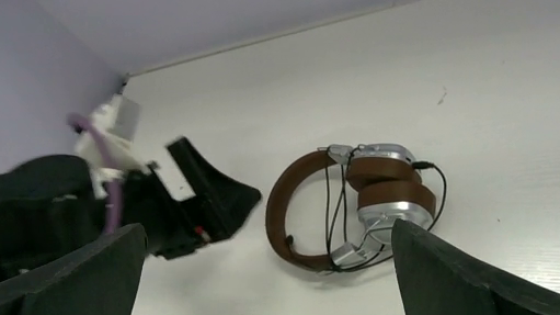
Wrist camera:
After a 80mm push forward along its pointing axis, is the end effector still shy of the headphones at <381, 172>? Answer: yes
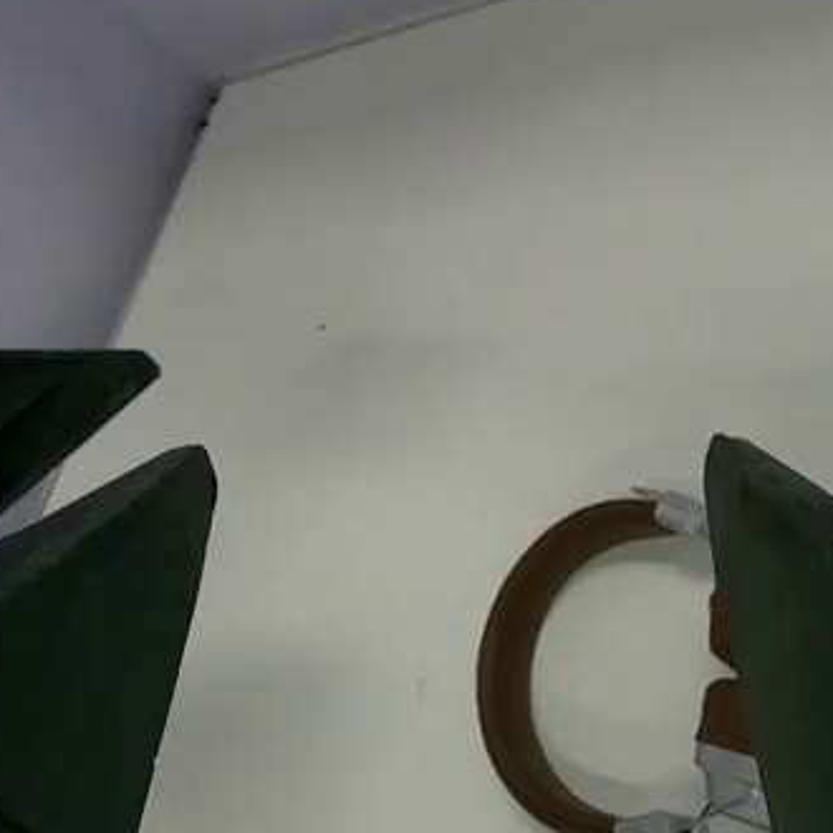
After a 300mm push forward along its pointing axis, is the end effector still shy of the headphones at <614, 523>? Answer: no
